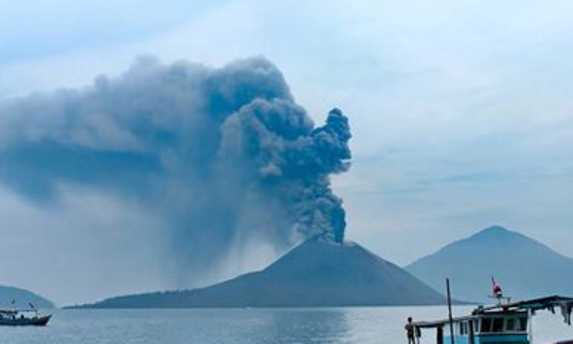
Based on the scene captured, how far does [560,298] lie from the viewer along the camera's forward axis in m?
51.8

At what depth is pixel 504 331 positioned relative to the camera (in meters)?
57.7

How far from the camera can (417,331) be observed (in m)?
75.4

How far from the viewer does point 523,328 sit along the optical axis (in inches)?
2284

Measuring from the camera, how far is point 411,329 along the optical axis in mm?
73603

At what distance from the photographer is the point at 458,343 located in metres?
61.4

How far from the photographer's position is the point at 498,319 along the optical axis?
57642mm
